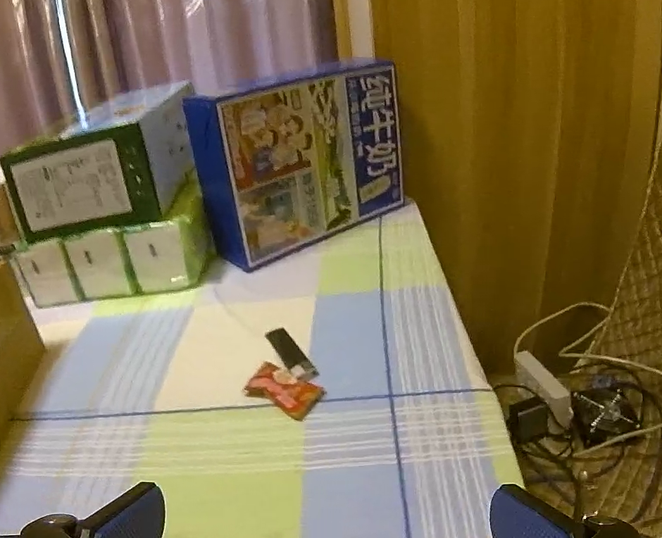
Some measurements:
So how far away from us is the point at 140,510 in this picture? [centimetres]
It's about 9.9 centimetres away.
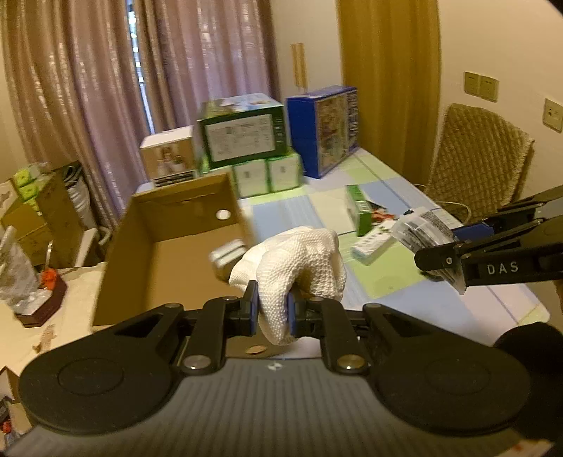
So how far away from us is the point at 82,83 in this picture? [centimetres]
It's about 110.4 centimetres away.
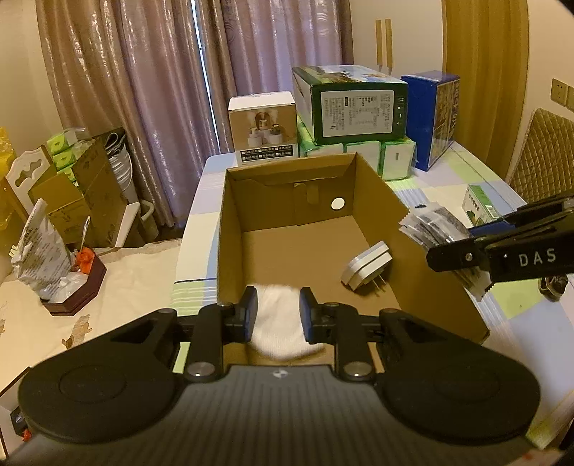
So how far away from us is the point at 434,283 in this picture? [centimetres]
It's about 24.0 centimetres away.
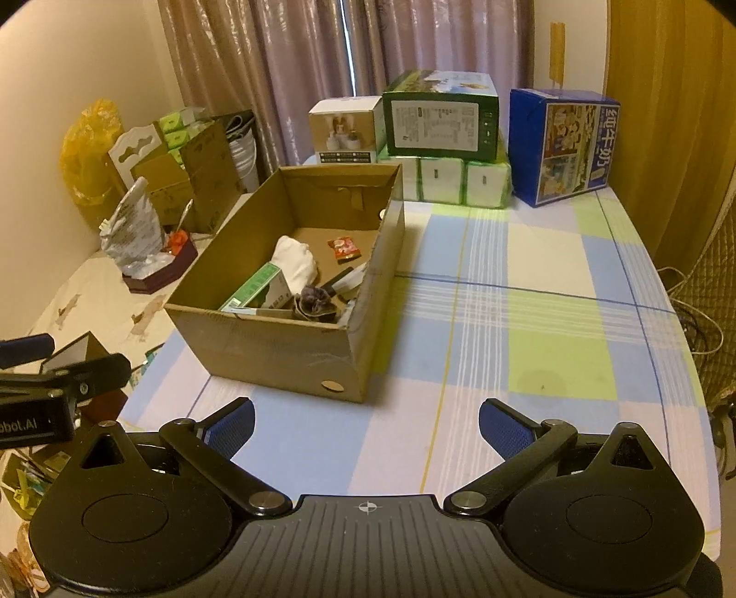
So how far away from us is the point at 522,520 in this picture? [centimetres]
It's about 4.8 centimetres away.
